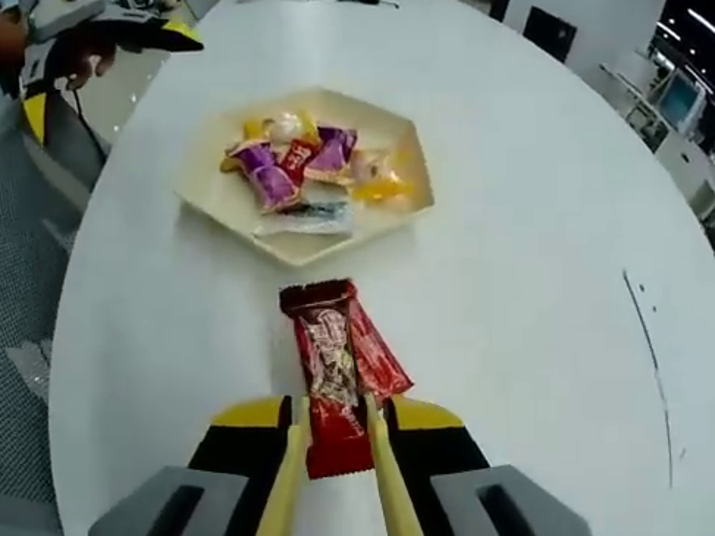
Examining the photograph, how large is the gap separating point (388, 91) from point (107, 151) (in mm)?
377

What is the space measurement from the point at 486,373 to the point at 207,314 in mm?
199

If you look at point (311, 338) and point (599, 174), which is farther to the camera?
point (599, 174)

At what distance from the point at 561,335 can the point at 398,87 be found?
37.4cm

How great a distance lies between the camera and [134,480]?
125 mm

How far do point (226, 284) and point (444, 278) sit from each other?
0.530 ft

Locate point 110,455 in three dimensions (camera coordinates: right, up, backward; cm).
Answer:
(-16.3, -12.9, -12.9)

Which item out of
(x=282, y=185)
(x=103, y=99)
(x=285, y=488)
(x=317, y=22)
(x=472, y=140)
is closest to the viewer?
(x=285, y=488)

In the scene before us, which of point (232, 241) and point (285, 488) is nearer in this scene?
point (285, 488)

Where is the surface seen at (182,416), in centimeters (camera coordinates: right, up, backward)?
(-10.9, -9.5, -15.7)

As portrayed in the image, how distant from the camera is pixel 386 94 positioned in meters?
0.369

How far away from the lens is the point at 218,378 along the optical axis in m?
0.174

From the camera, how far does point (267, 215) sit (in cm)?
21.7

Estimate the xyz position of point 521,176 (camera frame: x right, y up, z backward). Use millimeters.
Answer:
(194, 105, -317)

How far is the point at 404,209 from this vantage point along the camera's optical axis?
9.67 inches

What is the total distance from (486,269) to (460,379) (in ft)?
0.315

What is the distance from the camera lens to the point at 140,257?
0.208m

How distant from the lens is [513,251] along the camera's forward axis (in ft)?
0.839

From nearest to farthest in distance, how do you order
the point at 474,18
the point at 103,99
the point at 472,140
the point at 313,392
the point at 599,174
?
the point at 313,392
the point at 472,140
the point at 599,174
the point at 474,18
the point at 103,99

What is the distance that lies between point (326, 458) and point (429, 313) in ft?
0.422

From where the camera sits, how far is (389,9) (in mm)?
707

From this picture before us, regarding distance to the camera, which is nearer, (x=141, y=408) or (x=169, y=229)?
(x=141, y=408)

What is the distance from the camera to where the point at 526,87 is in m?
0.493
